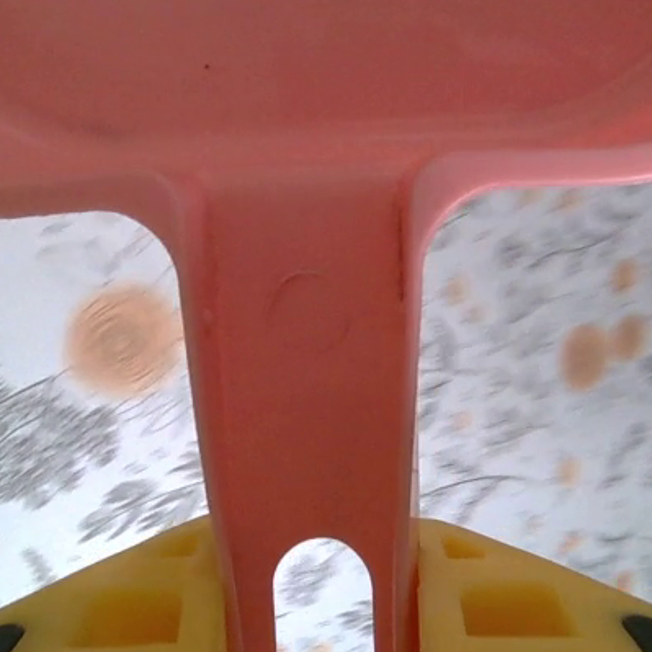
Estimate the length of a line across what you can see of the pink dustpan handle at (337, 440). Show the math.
Physical size ≈ 2.3 cm
Opposite edges: (201, 440), (412, 440)
Size in pixels = 412 - 201 = 211 px
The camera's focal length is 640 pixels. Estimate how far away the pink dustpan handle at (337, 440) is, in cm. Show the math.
Depth = focal length * physical size / size in pixels = 640 * 2.3 / 211 = 7.0 cm
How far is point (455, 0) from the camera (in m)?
0.09
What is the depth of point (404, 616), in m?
0.07
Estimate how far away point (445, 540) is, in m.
0.08
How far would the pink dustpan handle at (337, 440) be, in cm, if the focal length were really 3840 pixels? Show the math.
Depth = focal length * physical size / size in pixels = 3840 * 2.3 / 211 = 41.9 cm
